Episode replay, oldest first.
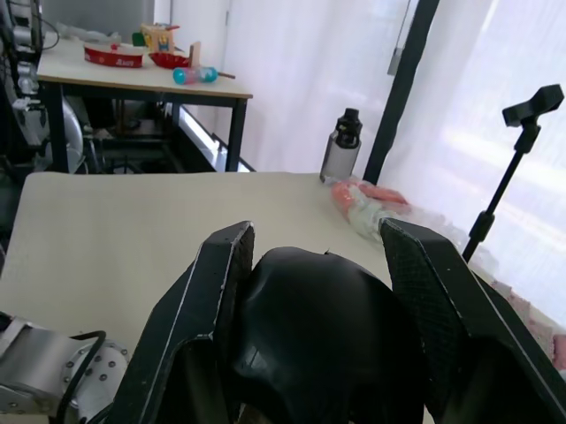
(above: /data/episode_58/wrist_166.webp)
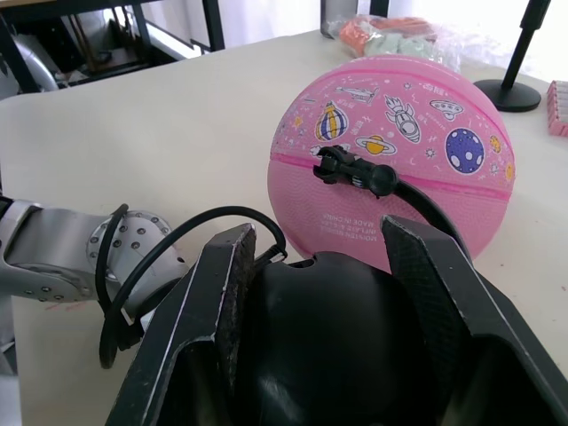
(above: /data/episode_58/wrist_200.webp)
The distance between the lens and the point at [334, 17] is seventy-six centimetres.
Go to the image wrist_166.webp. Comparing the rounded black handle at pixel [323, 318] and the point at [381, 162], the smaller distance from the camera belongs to the rounded black handle at pixel [323, 318].
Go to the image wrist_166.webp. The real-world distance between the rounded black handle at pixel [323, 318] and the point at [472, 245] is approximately sixty centimetres.
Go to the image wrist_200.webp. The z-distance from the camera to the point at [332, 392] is six centimetres.
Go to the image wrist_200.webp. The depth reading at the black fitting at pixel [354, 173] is eighteen centimetres.
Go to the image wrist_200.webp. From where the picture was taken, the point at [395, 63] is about twenty-two centimetres away.
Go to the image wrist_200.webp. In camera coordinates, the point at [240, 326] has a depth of seven centimetres.
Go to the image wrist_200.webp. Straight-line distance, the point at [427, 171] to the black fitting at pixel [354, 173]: five centimetres.
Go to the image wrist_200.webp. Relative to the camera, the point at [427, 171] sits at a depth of nineteen centimetres.
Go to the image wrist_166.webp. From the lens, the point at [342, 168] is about eighty-eight centimetres away.
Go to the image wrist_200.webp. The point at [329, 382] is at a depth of six centimetres.
